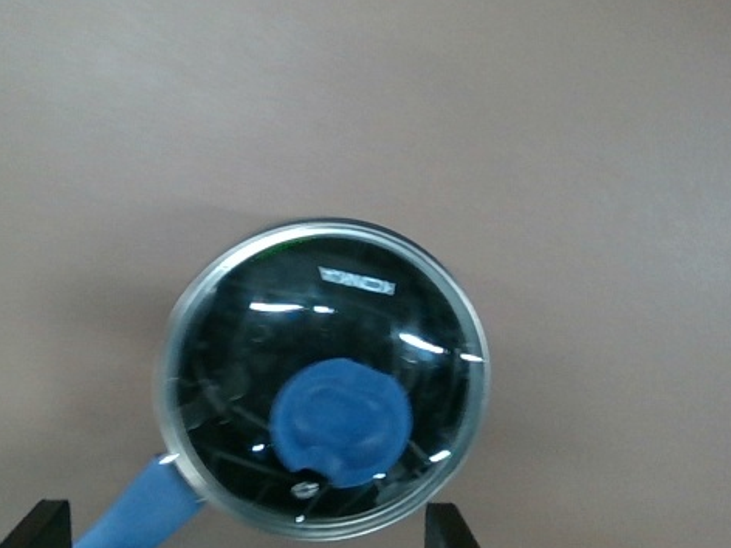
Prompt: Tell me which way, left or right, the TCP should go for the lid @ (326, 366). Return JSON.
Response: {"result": "right"}

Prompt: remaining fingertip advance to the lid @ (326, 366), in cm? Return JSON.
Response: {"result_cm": 10.3}

